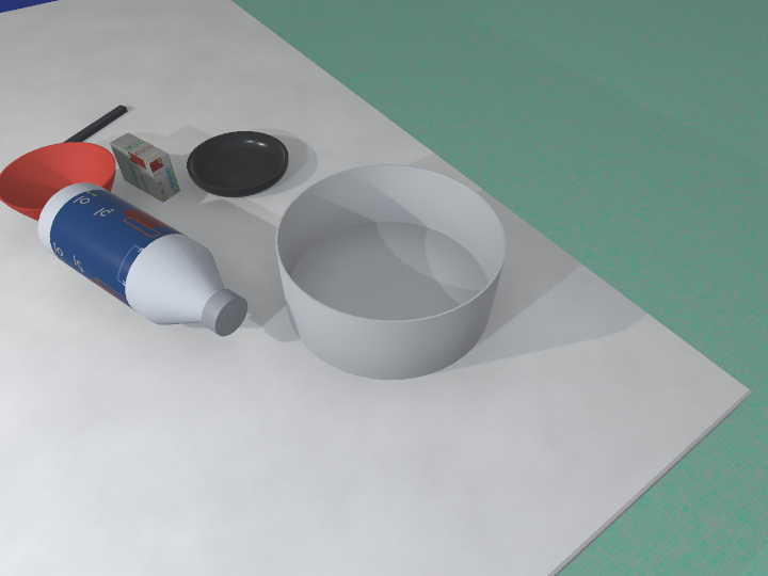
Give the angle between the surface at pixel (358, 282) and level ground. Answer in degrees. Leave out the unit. 0
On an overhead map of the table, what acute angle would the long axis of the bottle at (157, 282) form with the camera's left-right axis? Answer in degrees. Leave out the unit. 35
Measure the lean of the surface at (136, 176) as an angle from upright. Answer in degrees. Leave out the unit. 0
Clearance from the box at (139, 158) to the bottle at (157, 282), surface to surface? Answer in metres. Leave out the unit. 0.042
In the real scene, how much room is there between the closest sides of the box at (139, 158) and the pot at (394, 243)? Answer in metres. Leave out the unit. 0.149
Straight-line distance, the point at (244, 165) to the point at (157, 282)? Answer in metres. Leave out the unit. 0.209
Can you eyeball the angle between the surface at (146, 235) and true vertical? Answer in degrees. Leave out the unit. 84
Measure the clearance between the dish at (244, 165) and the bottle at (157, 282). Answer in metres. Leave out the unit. 0.071
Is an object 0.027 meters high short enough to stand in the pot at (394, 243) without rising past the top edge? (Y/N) Y
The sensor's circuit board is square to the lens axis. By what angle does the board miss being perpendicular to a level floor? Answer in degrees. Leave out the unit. 48
